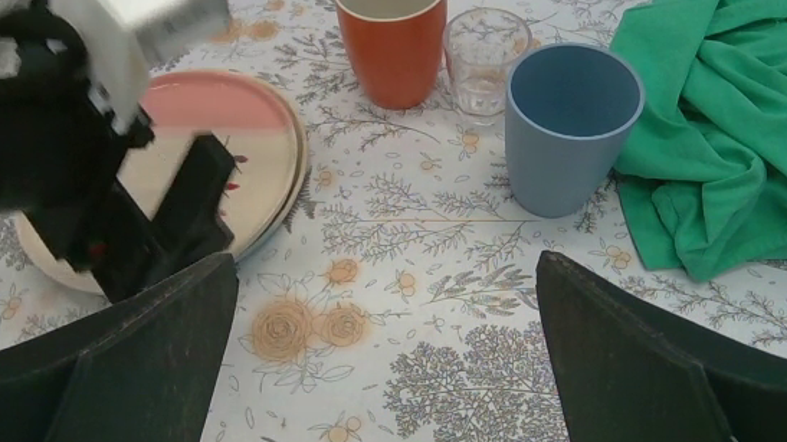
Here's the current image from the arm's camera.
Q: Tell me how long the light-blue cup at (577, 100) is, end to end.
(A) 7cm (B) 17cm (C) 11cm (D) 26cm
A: (C) 11cm
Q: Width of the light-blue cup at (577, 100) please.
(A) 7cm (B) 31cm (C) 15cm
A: (A) 7cm
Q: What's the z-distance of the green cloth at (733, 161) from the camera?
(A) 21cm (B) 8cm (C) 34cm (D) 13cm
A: (C) 34cm
